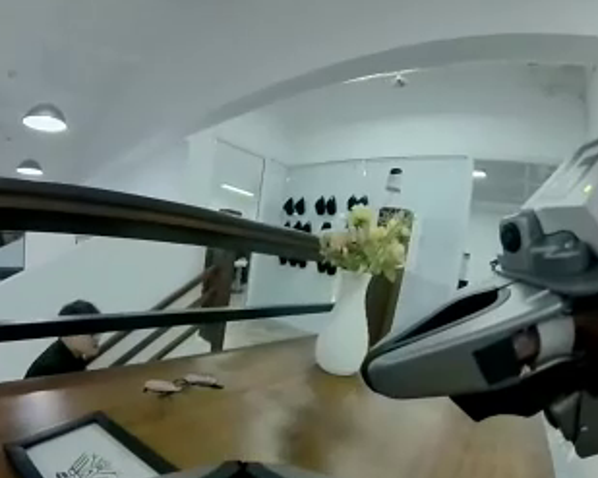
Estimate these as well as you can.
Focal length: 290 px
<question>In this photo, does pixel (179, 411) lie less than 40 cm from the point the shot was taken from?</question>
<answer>yes</answer>
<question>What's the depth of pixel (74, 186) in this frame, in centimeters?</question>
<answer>Its depth is about 39.0 cm.</answer>
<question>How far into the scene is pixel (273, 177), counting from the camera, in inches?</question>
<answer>About 180.7 in.</answer>
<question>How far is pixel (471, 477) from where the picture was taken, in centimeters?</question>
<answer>Pixel (471, 477) sits about 25.4 cm away.</answer>
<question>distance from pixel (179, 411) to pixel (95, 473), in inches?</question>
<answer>About 5.8 in, straight-line.</answer>
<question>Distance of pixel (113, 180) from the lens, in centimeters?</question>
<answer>427.6 cm from the camera.</answer>
